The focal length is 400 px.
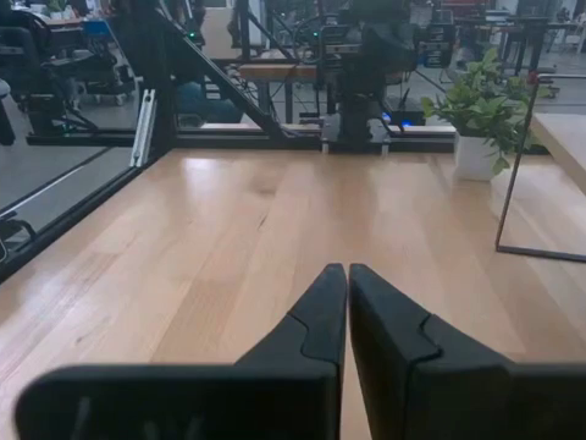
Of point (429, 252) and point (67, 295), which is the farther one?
point (429, 252)

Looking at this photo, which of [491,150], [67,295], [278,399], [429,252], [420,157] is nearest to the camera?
[278,399]

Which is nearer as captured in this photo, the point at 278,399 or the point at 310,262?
the point at 278,399

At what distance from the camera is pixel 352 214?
49.9cm

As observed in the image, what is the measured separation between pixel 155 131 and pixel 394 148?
0.434 metres

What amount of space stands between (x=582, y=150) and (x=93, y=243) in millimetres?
469

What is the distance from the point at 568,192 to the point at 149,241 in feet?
1.811

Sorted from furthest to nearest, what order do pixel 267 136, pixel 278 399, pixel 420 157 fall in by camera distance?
pixel 267 136
pixel 420 157
pixel 278 399

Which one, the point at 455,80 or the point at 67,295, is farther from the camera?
the point at 455,80

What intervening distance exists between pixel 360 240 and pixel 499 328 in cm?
17.1

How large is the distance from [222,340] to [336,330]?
10.44 inches

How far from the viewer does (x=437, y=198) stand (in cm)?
53.0

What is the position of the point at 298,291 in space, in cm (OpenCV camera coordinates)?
(0.6, 6.6, 36.6)

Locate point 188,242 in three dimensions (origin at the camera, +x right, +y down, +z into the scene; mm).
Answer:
(-116, 25, 451)

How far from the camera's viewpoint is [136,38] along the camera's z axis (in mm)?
675

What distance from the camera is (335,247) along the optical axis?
431mm

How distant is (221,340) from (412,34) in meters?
0.432

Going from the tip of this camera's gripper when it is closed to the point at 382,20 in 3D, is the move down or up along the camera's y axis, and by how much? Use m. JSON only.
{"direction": "up", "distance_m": 0.282}

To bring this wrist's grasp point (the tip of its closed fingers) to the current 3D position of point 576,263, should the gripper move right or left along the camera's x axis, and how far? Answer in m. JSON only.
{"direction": "right", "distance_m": 0.275}

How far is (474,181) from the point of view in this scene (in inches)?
22.53

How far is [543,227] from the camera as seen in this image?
0.450m

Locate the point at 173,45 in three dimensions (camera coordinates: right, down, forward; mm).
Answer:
(-203, -299, 686)

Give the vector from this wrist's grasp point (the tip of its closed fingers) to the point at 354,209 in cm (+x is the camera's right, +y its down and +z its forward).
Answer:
(6.4, -3.2, 40.1)

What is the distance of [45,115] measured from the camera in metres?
0.774

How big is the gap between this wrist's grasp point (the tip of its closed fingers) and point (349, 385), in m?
0.189

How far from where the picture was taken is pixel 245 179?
61.0 cm

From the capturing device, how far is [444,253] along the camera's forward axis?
414 millimetres
